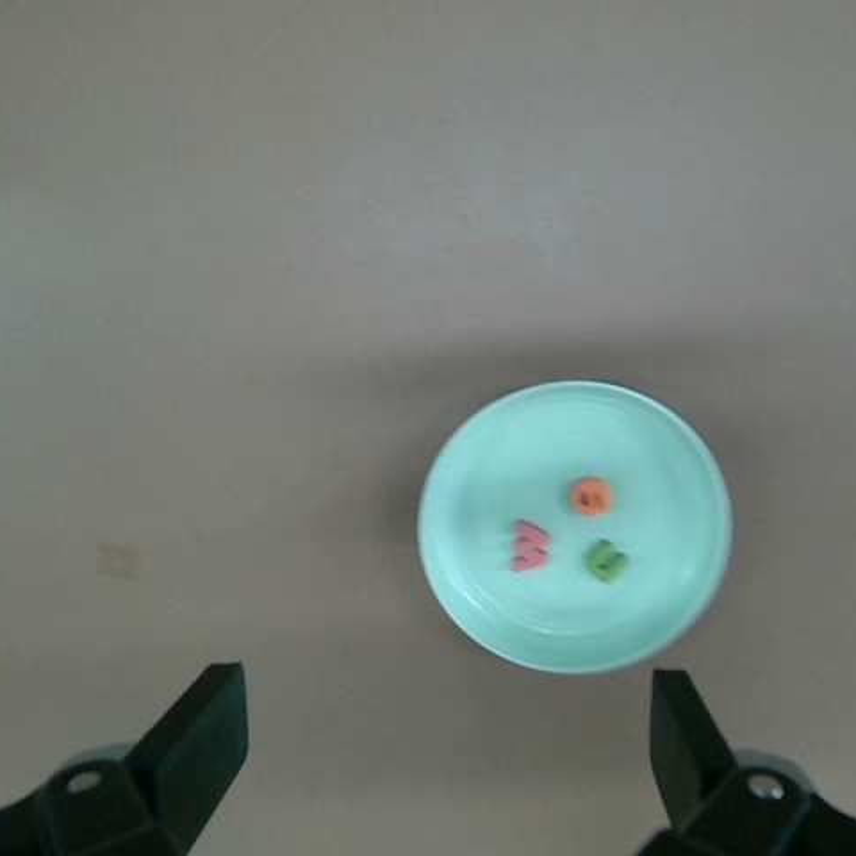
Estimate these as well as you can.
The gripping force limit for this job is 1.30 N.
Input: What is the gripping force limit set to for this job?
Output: 1.30 N
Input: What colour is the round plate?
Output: The plate is a pale turquoise green.
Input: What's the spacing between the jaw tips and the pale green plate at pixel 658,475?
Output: Around 315 mm, I'd say.
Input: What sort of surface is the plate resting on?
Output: A plain greyish-beige surface
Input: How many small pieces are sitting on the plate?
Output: There are three small pieces on the plate.
